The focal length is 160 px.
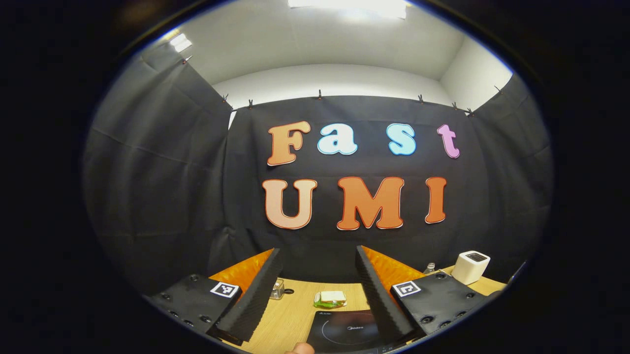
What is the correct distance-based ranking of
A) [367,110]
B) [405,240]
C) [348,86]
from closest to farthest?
[405,240] → [367,110] → [348,86]

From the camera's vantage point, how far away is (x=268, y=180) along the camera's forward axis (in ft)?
3.038

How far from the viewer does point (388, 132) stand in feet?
2.670

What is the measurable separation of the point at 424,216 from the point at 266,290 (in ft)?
2.806

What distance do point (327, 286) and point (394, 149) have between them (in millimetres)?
938

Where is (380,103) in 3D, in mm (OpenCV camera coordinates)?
(456, -584, 887)

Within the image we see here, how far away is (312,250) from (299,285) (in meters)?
0.254

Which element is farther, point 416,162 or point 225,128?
point 225,128

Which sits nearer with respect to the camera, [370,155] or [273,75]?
[370,155]

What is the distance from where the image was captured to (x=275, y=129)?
100.9 cm

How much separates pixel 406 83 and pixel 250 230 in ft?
10.433

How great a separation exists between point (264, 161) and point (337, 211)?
0.578 m

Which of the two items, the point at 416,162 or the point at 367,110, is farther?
the point at 367,110

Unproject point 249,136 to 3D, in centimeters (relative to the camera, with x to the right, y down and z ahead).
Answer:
(-46.3, -34.6, 103.6)

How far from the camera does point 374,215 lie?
736mm

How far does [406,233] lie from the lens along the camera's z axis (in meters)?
0.672

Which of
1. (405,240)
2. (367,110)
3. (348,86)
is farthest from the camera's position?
(348,86)

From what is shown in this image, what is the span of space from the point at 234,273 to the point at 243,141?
43.00 inches

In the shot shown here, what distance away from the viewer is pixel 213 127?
33.38 inches

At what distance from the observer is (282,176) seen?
915 mm

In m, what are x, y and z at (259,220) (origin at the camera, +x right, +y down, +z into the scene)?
(-0.334, 0.285, 0.892)

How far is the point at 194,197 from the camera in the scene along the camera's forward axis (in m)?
0.616

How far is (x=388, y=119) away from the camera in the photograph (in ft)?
2.751
